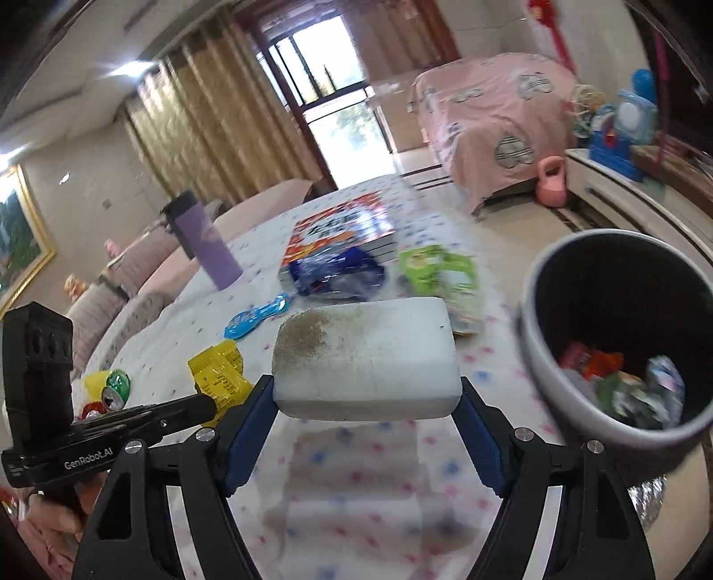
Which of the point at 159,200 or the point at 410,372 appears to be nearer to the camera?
the point at 410,372

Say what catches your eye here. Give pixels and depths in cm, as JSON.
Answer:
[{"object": "tablecloth", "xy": [357, 482], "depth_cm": 15.2}, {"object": "white sponge", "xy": [366, 352], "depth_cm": 10.6}, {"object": "bin", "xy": [535, 339], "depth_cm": 14.7}]

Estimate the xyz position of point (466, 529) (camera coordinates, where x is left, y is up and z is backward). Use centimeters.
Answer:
(-5.7, -12.1, -10.4)

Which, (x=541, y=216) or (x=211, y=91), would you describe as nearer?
(x=541, y=216)

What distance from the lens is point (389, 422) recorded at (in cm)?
17.8

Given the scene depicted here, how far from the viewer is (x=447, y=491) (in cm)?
12.7

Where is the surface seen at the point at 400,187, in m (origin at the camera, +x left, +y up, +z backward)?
(-0.075, 0.229, -0.495)

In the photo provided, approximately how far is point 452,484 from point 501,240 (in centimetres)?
111.4

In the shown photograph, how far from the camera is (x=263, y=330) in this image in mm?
317

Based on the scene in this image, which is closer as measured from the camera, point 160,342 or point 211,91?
point 160,342

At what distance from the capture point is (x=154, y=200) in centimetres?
214.6

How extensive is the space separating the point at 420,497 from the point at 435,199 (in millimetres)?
1712

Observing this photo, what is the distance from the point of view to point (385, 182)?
0.549 meters

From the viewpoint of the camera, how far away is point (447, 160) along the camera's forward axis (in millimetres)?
1271

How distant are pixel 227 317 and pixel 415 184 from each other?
1.969 m

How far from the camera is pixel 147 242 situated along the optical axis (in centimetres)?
176.7

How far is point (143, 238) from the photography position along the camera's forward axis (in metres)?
1.755

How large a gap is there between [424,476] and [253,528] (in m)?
0.132
